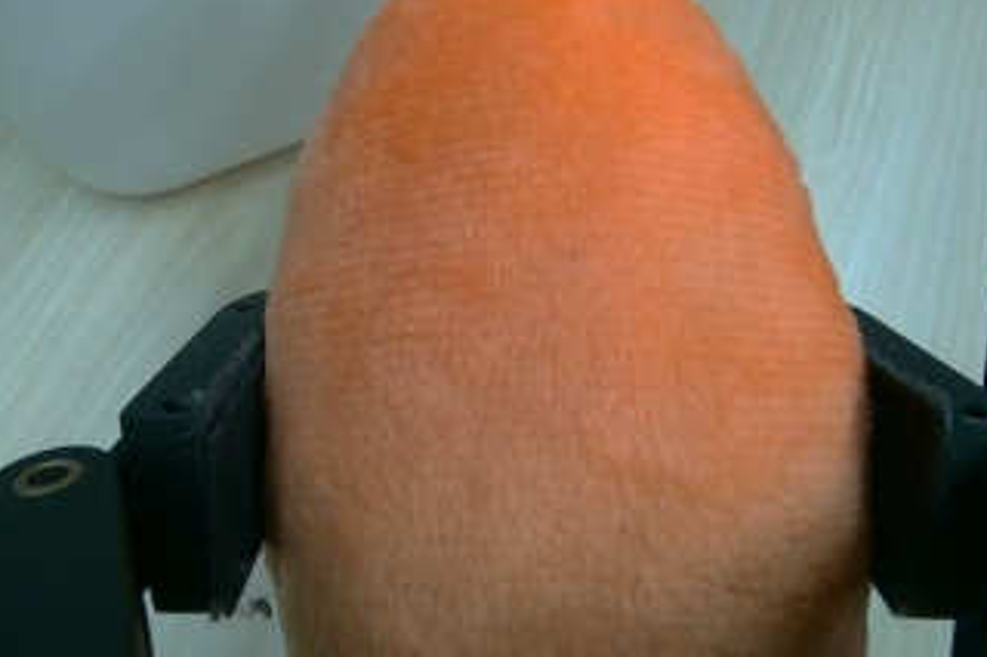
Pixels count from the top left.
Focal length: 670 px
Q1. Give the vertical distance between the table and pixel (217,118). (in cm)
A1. About 3.4 cm.

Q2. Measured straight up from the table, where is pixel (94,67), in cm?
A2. About 6.4 cm.

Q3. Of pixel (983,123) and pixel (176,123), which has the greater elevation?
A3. Pixel (176,123).

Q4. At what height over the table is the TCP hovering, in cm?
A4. About 10.7 cm.

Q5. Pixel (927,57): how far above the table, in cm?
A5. About 0.0 cm.

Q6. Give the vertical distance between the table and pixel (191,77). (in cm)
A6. About 5.2 cm.

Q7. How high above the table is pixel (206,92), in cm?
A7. About 4.5 cm.

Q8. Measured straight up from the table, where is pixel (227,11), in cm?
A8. About 7.1 cm.

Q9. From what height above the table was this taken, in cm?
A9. About 21.5 cm.

